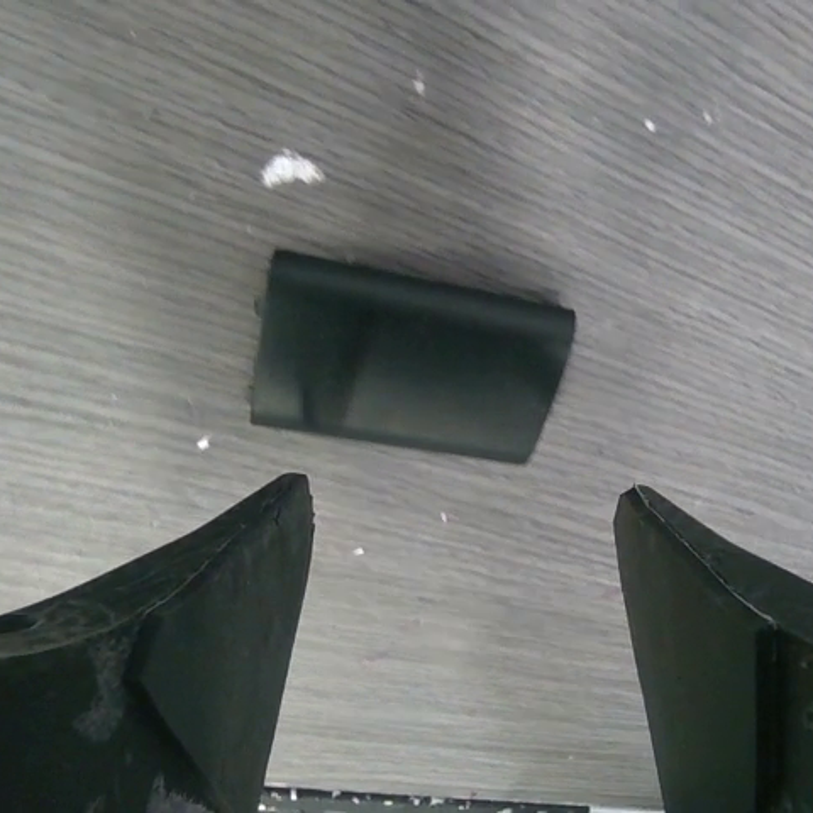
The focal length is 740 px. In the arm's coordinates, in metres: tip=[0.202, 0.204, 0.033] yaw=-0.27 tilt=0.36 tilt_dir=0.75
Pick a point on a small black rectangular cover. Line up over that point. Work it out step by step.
Small black rectangular cover: pixel (412, 356)
Going straight down, the gripper lands at: (447, 443)
Error right in the image ≈ -0.006 m
Error up in the image ≈ 0.023 m
Image right, in the arm's axes = (cos(yaw), sin(yaw)) = (cos(-0.27), sin(-0.27)) = (0.964, -0.267)
Image up, in the arm's axes = (-sin(yaw), cos(yaw)) = (0.267, 0.964)
Move = error right × image right + error up × image up = -0.006 × (0.964, -0.267) + 0.023 × (0.267, 0.964) = (0.000, 0.024) m
Target = tip + move = (0.202, 0.204) + (0.000, 0.024) = (0.202, 0.228) m
Distance to move = √(0.000² + 0.024²) = 0.024 m
Lined up before the move (within 0.02 m)? 0.024 ≥ 0.02, so no
